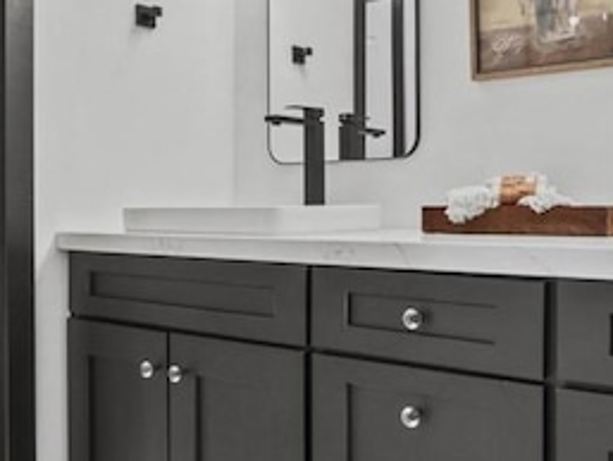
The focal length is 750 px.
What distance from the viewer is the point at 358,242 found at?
1.34 metres

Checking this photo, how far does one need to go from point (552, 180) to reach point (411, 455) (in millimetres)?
778

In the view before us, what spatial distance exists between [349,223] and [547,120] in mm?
545

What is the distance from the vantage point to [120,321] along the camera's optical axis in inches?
71.5

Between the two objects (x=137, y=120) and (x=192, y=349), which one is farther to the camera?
(x=137, y=120)

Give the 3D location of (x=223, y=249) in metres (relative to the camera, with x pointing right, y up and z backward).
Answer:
(-0.16, -0.04, -1.57)

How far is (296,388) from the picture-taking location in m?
1.45

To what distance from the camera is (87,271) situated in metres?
1.89

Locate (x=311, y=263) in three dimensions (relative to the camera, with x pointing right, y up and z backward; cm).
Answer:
(2, -6, -143)

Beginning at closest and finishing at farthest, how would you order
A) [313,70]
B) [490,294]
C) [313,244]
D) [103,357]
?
1. [490,294]
2. [313,244]
3. [103,357]
4. [313,70]

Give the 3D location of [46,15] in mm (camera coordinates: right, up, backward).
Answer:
(-611, 518, -1917)

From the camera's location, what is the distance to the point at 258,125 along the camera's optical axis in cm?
233

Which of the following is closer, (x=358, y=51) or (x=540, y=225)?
(x=540, y=225)

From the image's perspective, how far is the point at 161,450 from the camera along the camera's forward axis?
171 cm

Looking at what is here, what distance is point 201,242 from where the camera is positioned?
1614mm

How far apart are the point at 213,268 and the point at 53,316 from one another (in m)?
0.55

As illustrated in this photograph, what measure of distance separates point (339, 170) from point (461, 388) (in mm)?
1031

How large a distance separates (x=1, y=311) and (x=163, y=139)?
2.13 feet

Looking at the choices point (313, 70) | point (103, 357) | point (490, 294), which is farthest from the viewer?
point (313, 70)

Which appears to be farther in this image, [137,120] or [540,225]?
[137,120]

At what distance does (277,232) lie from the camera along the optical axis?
1654mm

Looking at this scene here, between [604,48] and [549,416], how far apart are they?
36.0 inches

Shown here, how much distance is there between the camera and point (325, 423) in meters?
1.40
